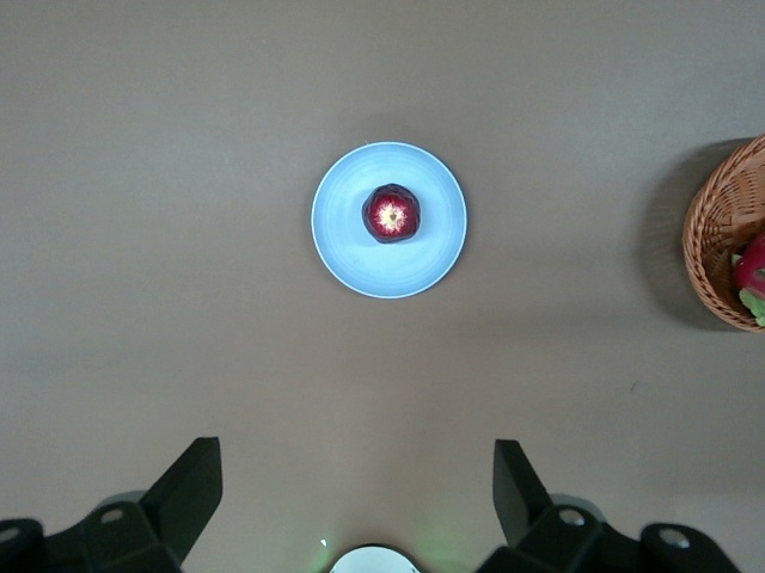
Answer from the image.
With only a small cloth at hand, which would be easier to cover completely, the blue plate @ <395, 269> or the dark red apple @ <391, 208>? Answer: the dark red apple
If the blue plate @ <395, 269> were used as a stand-in for the size of the dark red apple, would that underestimate or overestimate the size of the dark red apple? Answer: overestimate
